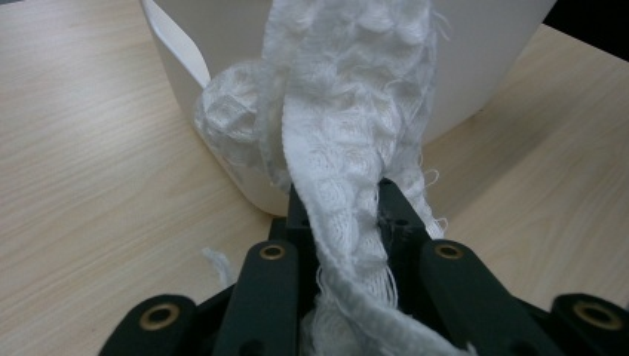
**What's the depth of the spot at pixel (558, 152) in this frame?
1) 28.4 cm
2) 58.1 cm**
1

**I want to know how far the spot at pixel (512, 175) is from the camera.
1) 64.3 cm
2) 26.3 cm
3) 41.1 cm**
2

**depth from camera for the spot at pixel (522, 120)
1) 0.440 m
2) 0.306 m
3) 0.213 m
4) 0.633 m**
2

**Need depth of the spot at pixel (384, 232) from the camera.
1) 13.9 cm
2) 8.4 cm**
2

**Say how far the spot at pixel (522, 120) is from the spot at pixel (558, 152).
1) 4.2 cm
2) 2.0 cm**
1

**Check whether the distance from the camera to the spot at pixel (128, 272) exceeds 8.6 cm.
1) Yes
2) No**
1

